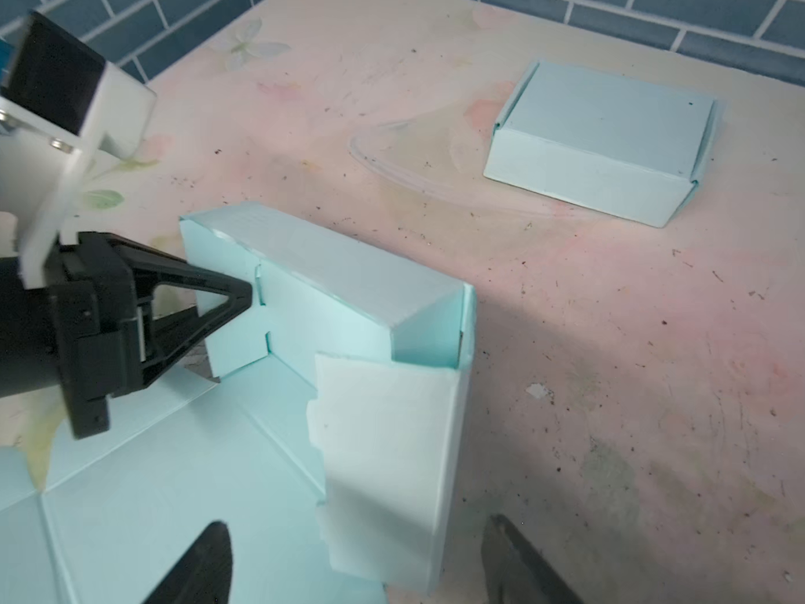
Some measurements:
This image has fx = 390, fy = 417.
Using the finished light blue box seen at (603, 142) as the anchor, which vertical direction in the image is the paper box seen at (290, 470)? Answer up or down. down
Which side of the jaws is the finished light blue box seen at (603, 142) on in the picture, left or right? right
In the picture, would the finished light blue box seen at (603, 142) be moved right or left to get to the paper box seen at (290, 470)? left
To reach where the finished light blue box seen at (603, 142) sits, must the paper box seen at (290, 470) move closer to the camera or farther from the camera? farther
